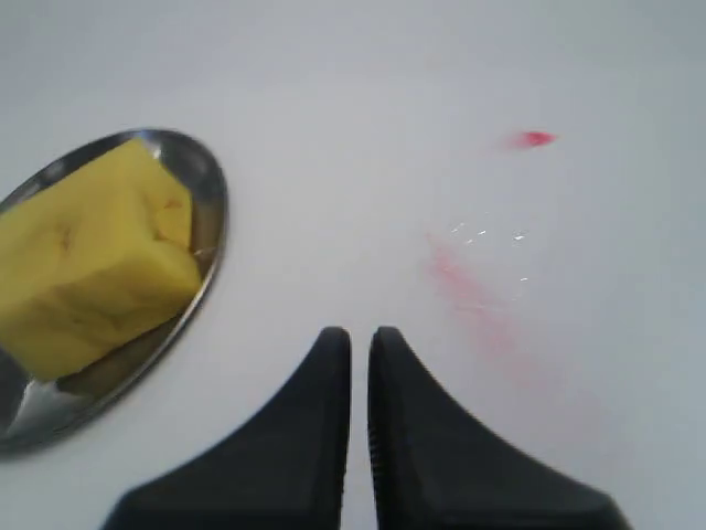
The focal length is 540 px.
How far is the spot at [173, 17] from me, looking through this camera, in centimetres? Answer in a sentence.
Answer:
In camera coordinates, the spot at [173, 17] has a depth of 59.2 cm.
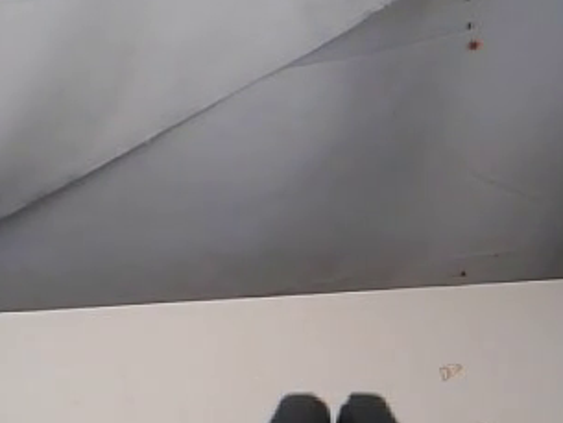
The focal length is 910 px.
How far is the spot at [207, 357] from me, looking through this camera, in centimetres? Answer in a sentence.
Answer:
In camera coordinates, the spot at [207, 357] has a depth of 62.9 cm.
